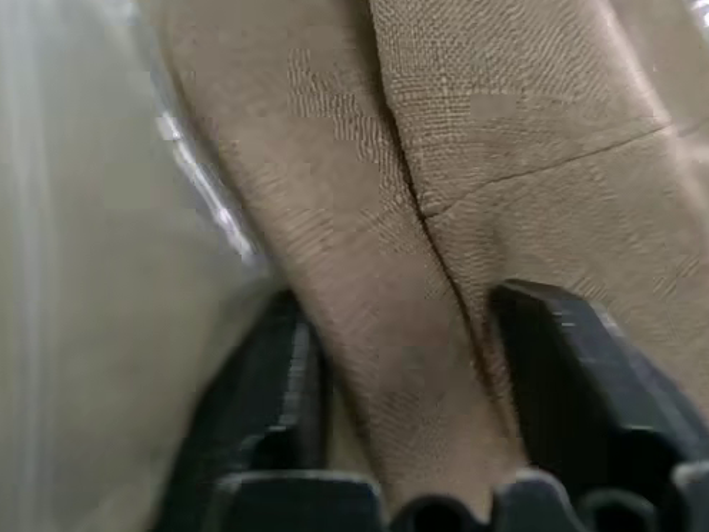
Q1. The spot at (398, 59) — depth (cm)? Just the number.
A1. 10.8

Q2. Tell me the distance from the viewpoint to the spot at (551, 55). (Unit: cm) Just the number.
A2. 11.4

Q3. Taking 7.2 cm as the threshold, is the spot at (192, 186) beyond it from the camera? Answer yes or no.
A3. yes

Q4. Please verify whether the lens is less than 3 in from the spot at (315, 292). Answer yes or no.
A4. no

